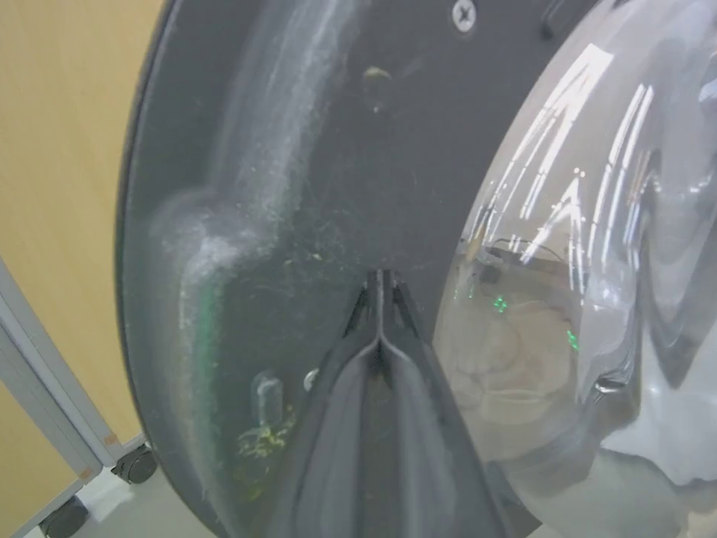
- Distance of the tan panel at pixel (26, 149) from the lens (inches)?
- Around 14.1 inches.
- Estimate depth: the surface at (143, 482). In inches, please.
- 25.7 inches from the camera.
- Find the real distance, not the image one, between the tan panel at pixel (26, 149) and the surface at (31, 128). In inches, please.
- ~0.8 inches
- Find the real distance, not the image one, between the surface at (31, 75) and the surface at (143, 482). In inches, please.
- Around 25.1 inches.
- How far away does the surface at (16, 394) sit from the point where this was shot (inches)?
- It's about 17.8 inches away.
